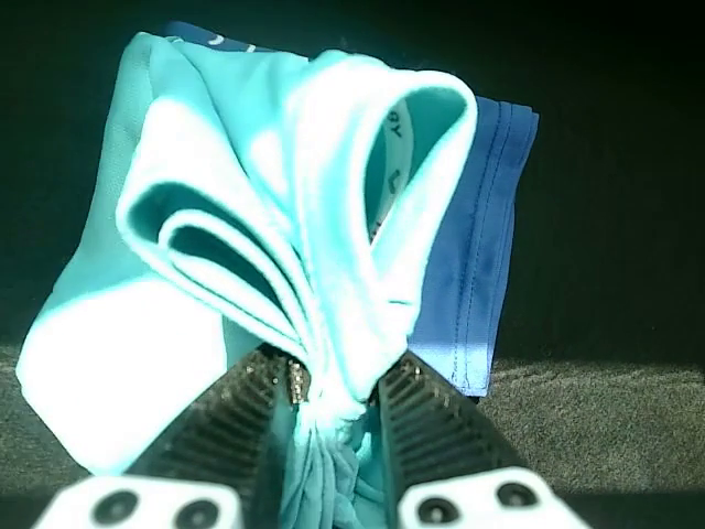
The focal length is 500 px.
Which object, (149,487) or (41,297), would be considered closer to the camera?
(149,487)

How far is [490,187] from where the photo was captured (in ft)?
0.826

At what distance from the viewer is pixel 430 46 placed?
28.1 cm

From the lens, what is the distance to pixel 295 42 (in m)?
0.260

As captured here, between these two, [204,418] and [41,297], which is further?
[41,297]

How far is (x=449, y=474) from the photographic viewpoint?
0.084 metres

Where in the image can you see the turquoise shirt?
[221, 198]

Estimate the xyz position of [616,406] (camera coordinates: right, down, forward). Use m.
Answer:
(0.166, 0.092, 0.312)

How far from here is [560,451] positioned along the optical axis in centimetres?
30.0

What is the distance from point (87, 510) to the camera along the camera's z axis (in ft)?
0.232

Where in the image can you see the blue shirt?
[479,266]

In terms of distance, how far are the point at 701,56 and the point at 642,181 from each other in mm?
101

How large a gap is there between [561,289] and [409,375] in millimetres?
219

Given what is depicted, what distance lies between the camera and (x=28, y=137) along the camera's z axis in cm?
22.6

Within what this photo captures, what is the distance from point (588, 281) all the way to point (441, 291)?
11.8 cm

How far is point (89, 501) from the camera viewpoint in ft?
0.236

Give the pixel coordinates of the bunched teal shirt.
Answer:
[199, 198]

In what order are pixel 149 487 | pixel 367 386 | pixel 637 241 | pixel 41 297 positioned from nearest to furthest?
1. pixel 149 487
2. pixel 367 386
3. pixel 41 297
4. pixel 637 241

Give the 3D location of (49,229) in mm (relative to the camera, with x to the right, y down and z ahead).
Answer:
(-136, -13, 229)
